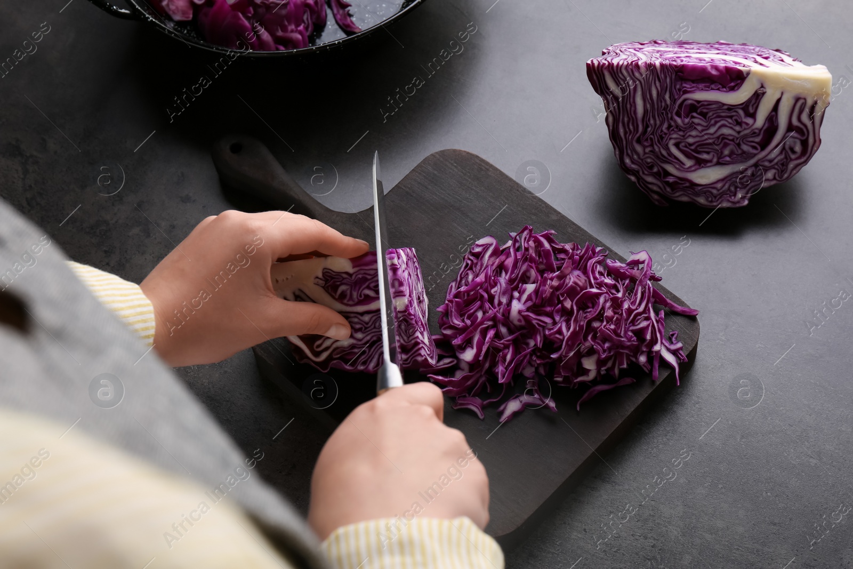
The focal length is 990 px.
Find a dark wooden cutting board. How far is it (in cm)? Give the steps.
Location: (442, 242)
Opposite edges: (244, 136), (595, 464)
Apparent size = √((595 - 244)² + (464 - 136)²) = 480 px
Physical size ≈ 34.6 cm
Depth = focal length × physical size / apparent size = 990 × 34.6 / 480 = 71.4 cm
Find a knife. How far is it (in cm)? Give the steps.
Location: (386, 311)
Opposite edges: (376, 153), (390, 388)
Apparent size = √((390 - 376)² + (388 - 153)²) = 235 px
Physical size ≈ 14.8 cm
Depth = focal length × physical size / apparent size = 990 × 14.8 / 235 = 62.3 cm
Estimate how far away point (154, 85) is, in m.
0.850
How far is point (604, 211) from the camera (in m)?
0.790
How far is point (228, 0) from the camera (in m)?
0.783
